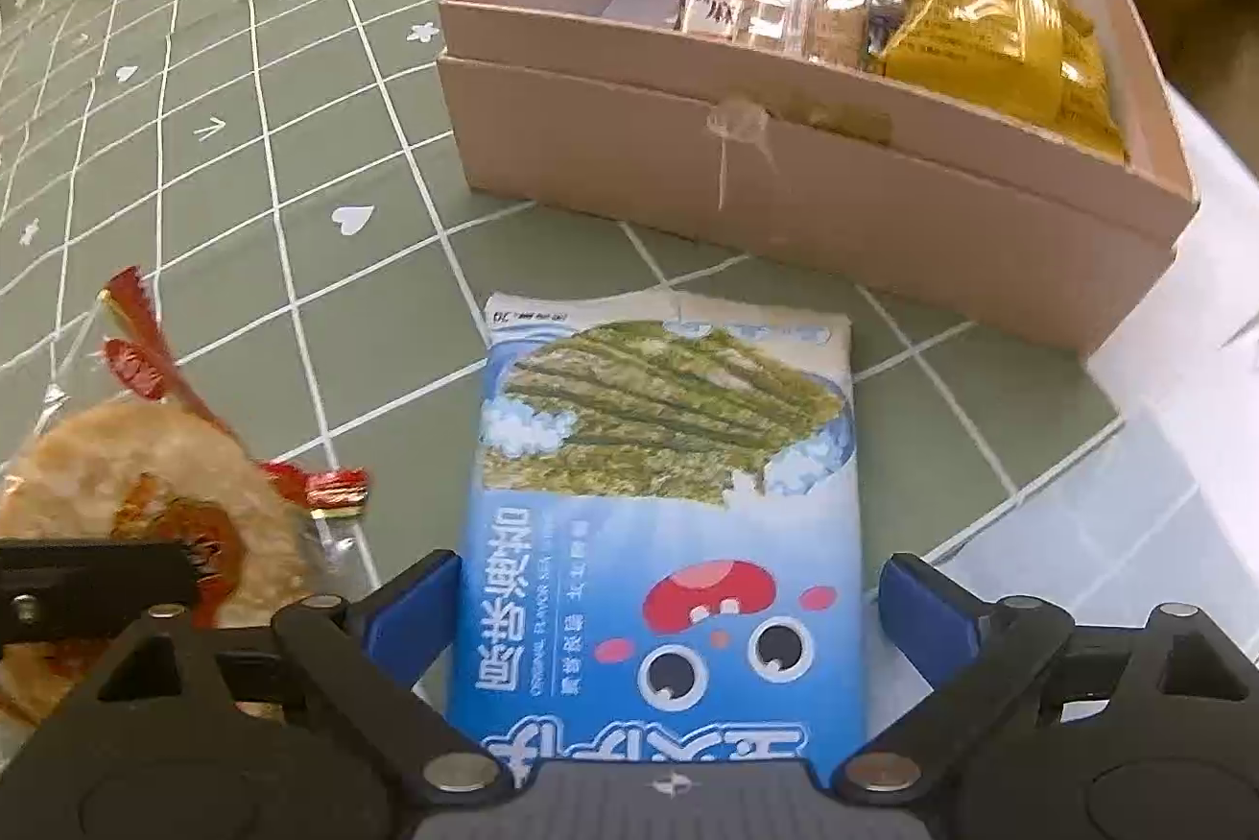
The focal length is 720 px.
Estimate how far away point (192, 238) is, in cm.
21.0
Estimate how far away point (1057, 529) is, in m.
0.167
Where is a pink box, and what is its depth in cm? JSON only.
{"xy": [816, 194], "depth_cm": 17.6}
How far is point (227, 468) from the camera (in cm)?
12.8
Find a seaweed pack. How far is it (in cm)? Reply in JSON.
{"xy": [673, 501], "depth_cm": 13.8}
